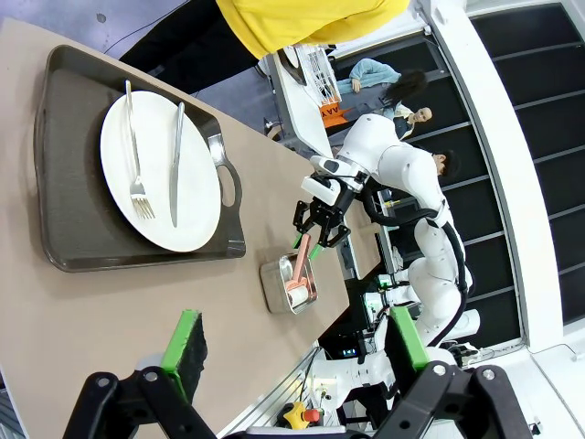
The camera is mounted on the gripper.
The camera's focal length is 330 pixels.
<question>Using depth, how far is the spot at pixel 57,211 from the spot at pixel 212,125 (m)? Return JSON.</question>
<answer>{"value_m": 0.38}</answer>
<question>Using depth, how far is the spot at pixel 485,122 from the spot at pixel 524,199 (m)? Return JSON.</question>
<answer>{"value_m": 1.09}</answer>
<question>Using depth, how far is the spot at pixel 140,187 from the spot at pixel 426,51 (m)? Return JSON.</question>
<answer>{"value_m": 4.59}</answer>
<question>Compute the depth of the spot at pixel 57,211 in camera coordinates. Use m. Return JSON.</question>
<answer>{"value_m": 0.30}</answer>
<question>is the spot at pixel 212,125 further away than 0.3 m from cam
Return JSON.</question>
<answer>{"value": true}</answer>
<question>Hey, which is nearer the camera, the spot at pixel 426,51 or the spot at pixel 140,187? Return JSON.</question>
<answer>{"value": "spot at pixel 140,187"}</answer>
